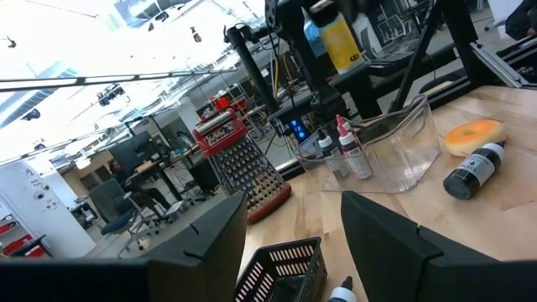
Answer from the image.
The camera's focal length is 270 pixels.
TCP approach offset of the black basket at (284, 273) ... 21.7 centimeters
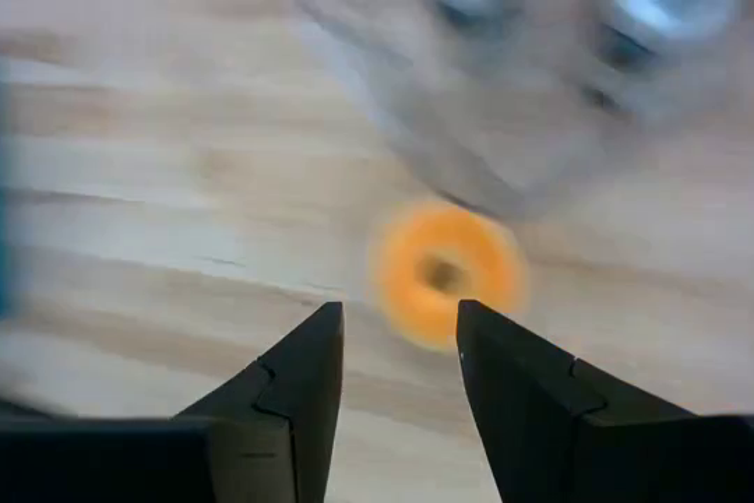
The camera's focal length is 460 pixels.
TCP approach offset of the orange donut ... 13.2 centimeters
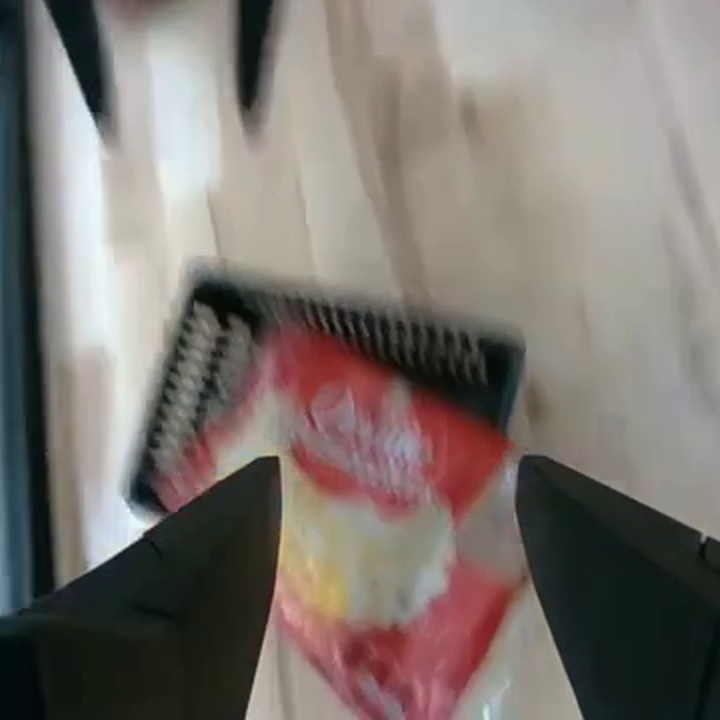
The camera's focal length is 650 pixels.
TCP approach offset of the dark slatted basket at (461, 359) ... 13.7 centimeters
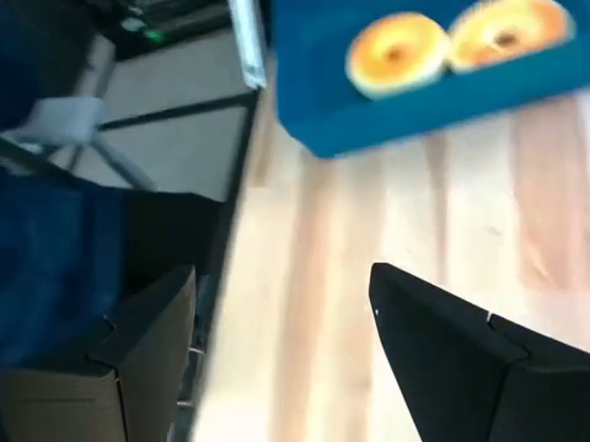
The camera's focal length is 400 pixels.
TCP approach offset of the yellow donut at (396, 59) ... 26.8 centimeters
